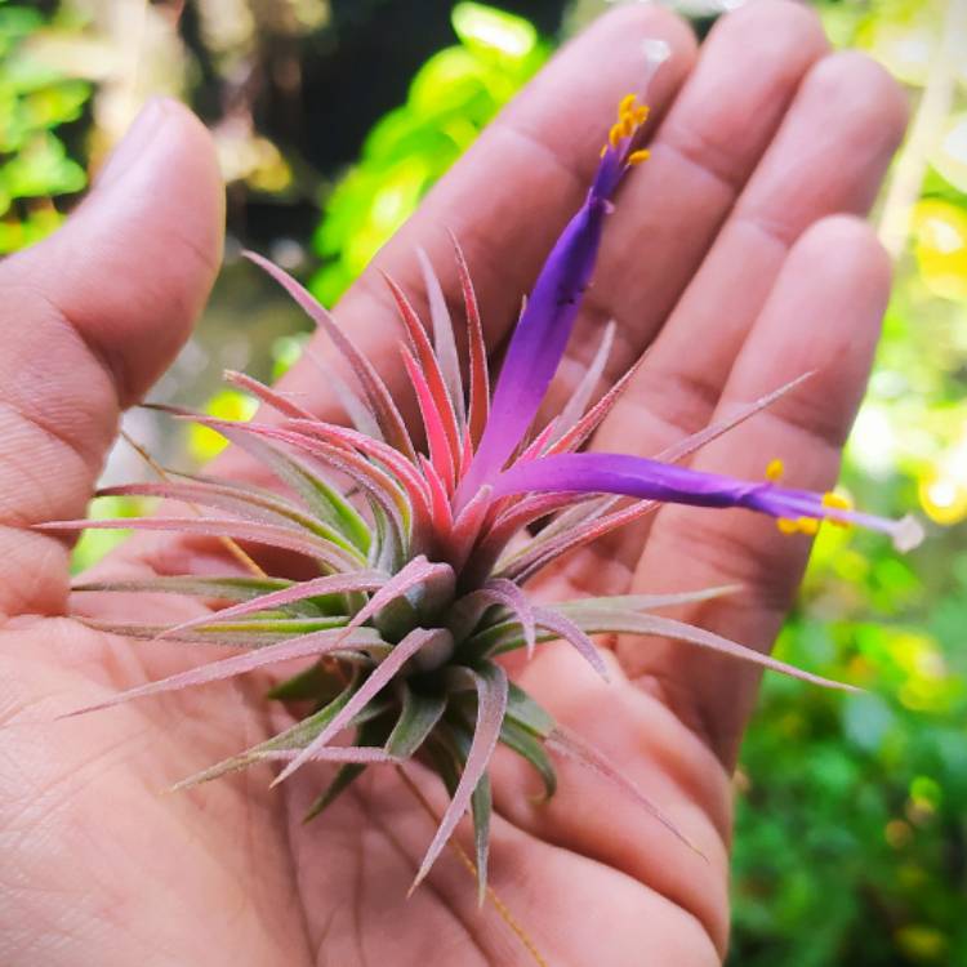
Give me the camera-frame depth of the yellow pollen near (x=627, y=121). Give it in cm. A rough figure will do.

17cm

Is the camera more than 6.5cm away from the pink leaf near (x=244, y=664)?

Yes

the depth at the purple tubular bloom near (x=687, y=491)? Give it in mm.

154mm

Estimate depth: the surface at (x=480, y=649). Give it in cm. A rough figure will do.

18cm

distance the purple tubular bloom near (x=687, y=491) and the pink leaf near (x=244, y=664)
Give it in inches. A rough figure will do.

2in

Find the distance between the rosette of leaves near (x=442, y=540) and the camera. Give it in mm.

170mm

